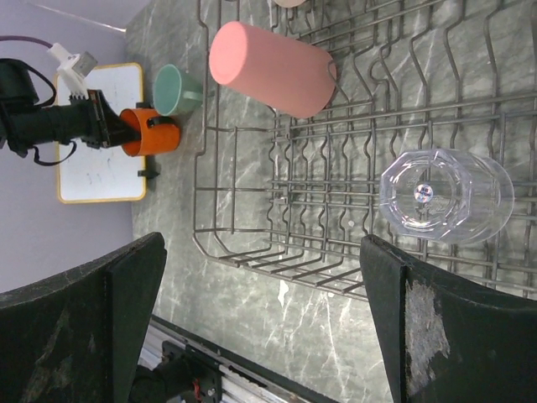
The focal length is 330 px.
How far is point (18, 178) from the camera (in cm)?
68.6
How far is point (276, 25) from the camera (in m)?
0.456
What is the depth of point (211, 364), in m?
0.589
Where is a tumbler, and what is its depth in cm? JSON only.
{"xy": [273, 69], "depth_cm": 32.6}
